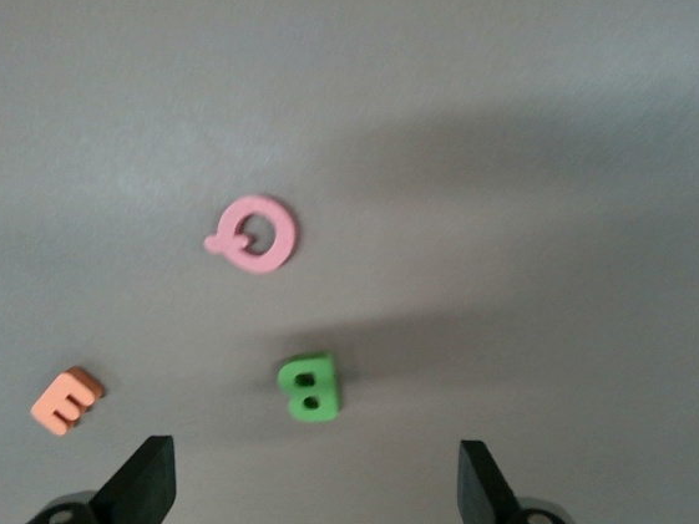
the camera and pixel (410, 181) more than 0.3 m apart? No
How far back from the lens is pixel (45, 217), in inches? I'd estimate 8.5 in.
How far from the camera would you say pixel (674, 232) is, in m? Its depth is about 0.204 m.
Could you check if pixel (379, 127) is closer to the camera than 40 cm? Yes
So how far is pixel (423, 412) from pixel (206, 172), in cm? It's about 14.8 cm.
